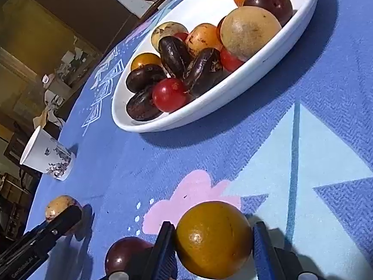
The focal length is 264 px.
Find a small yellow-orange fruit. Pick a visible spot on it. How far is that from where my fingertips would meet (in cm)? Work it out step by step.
Where the fingertips would meet: at (217, 235), depth ≈ 12.9 cm
Small yellow-orange fruit: at (213, 245), depth ≈ 10.8 cm
Forward = object depth − fingertip depth = 10.8 − 12.9 = -2.1 cm
Right of the fingertips ≈ -0.1 cm
Down from the fingertips ≈ -0.1 cm
Total distance = √(forward² + right² + down²) = √((-2.1)² + (-0.1)² + (-0.1)²) = 2.1 cm
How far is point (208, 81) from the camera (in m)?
0.193
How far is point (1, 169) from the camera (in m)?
3.548
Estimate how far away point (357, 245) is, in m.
0.101
